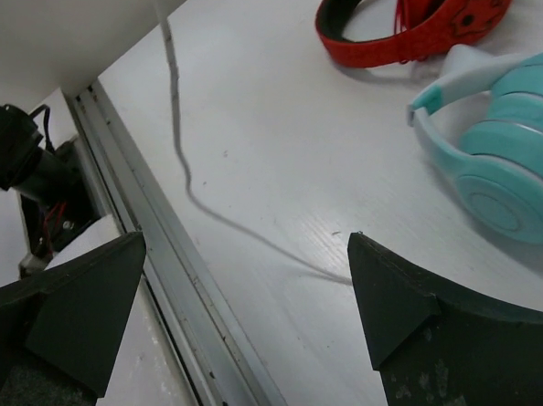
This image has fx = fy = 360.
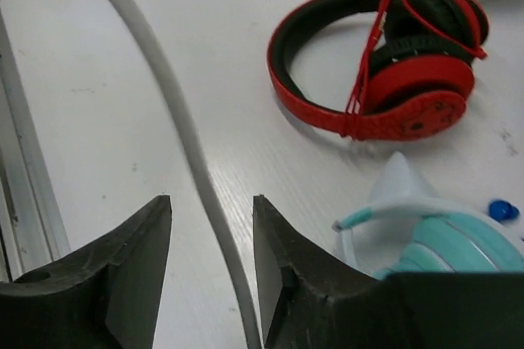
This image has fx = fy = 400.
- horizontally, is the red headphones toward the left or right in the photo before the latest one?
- right
